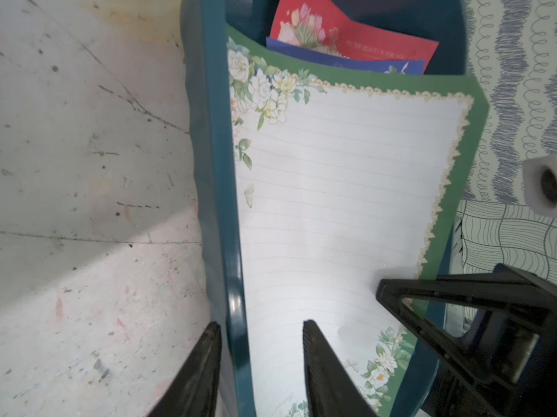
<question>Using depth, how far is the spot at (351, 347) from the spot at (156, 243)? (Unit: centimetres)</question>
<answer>15.3 cm</answer>
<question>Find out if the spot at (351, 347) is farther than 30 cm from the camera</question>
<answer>No</answer>
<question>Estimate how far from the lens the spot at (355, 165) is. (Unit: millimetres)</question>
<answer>156 mm</answer>
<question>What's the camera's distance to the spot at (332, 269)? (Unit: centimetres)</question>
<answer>16.9 cm</answer>
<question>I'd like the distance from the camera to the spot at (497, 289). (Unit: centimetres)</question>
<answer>14.4 cm</answer>
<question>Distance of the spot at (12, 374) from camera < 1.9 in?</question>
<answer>No</answer>
